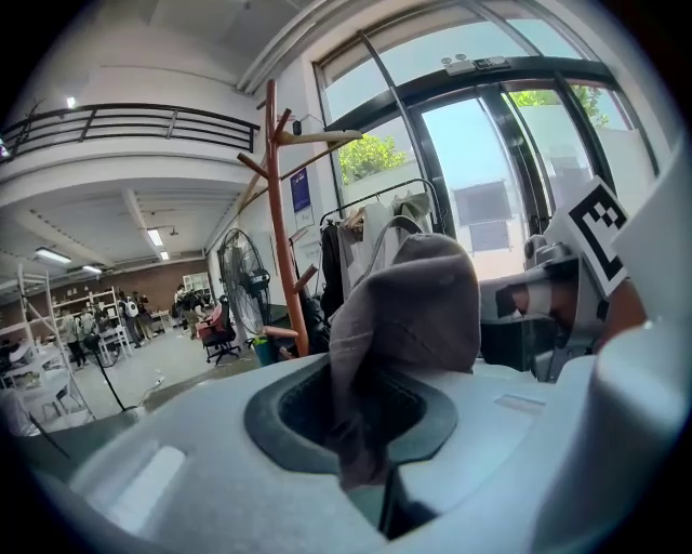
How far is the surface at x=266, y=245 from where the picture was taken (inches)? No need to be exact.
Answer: Its depth is about 84 inches.
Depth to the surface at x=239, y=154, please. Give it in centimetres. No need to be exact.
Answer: It's 27 centimetres away.
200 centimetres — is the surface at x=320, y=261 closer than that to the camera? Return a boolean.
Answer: true
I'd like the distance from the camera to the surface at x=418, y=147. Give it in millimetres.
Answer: It's roughly 1110 millimetres from the lens.
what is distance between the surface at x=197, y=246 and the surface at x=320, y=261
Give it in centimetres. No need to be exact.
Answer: Straight line: 455 centimetres.
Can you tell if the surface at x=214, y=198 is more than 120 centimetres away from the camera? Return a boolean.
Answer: true
